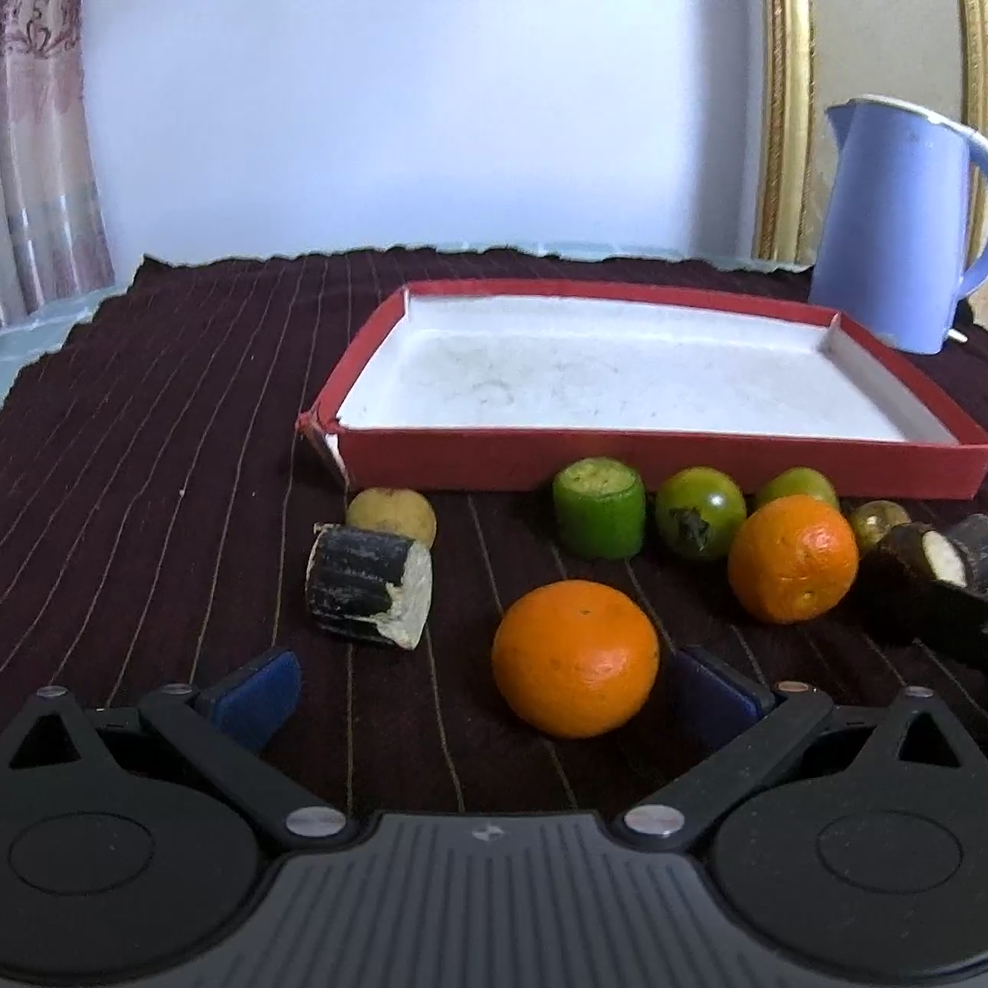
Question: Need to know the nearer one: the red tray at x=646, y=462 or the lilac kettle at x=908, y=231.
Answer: The red tray

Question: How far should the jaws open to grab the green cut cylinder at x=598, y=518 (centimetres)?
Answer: 3.2 centimetres

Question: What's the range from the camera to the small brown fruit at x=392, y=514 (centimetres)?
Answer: 18.9 centimetres

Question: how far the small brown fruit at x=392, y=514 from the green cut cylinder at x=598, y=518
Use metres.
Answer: 0.069 metres

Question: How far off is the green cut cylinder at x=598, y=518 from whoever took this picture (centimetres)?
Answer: 19.4 centimetres

